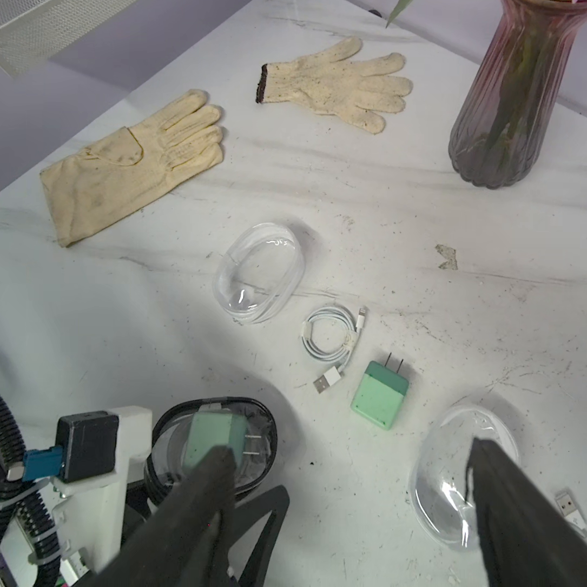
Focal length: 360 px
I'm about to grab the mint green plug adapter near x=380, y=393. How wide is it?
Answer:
1.6 in
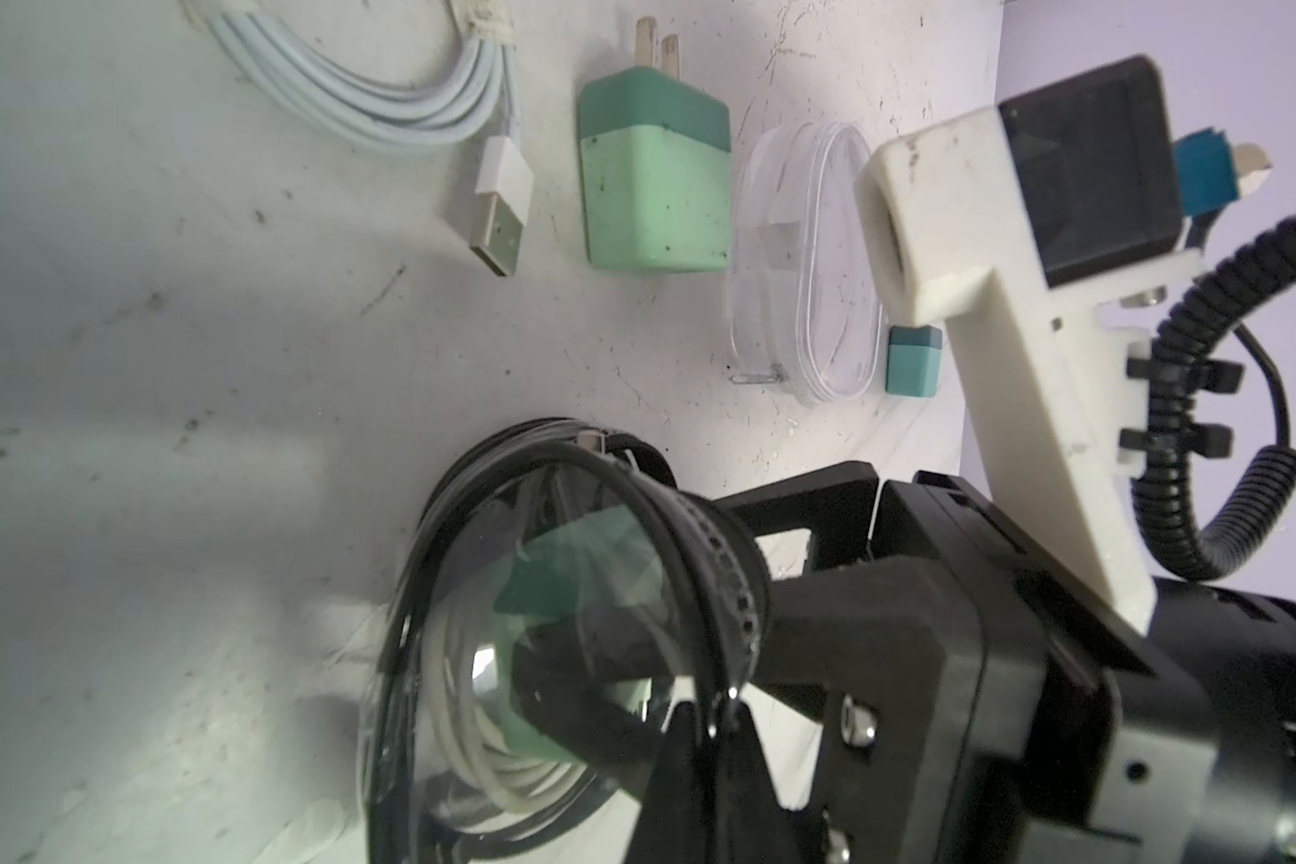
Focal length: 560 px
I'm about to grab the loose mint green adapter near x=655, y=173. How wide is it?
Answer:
1.7 in
